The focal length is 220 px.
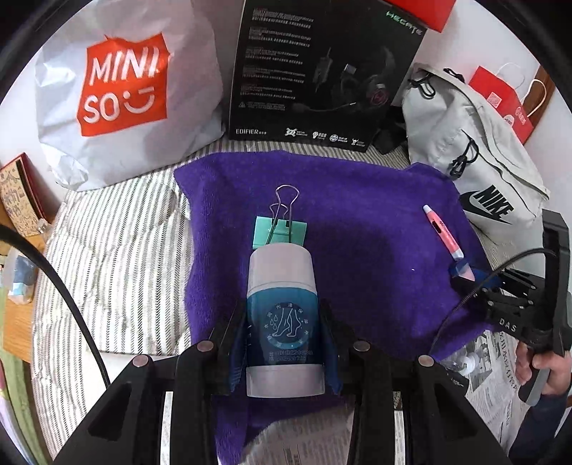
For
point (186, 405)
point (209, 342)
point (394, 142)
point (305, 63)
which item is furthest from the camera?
point (394, 142)

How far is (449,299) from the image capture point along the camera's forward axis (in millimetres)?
191

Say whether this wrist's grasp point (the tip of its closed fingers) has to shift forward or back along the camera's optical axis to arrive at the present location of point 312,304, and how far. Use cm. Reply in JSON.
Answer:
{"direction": "back", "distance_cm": 2.8}

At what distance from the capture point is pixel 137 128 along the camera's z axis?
13.8 centimetres

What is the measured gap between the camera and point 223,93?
20.8cm

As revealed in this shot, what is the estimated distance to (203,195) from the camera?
0.161 metres

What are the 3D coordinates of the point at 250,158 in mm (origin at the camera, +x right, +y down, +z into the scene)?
(-29, -84, 192)

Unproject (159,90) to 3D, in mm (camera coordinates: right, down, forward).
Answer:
(-94, -121, 115)

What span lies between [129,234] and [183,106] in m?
0.128

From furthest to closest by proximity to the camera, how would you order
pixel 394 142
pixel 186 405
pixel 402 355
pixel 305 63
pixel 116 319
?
pixel 394 142 → pixel 305 63 → pixel 402 355 → pixel 116 319 → pixel 186 405

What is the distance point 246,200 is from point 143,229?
0.102 metres

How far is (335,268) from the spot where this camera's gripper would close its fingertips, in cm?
7.3

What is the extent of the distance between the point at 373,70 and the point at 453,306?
29.3 cm

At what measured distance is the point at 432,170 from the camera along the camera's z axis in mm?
252

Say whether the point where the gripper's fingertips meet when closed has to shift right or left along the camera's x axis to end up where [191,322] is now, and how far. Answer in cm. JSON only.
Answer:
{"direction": "left", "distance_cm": 5.2}

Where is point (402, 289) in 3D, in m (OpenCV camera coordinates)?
(0.115, 0.039, 0.187)

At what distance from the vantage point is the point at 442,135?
21.9 centimetres

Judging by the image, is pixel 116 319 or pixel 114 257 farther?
pixel 114 257

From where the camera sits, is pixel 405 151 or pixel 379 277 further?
pixel 405 151

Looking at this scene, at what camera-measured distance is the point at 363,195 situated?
235 millimetres

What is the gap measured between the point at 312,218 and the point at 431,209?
17.9 centimetres

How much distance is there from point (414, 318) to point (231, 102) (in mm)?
301

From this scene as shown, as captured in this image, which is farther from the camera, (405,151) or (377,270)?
(405,151)

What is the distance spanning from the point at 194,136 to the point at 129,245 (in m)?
0.136

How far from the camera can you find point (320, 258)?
7.37 inches

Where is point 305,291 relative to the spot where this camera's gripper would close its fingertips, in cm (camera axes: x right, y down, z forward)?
(1.1, -1.4, -2.8)

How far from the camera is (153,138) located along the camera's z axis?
0.159 m
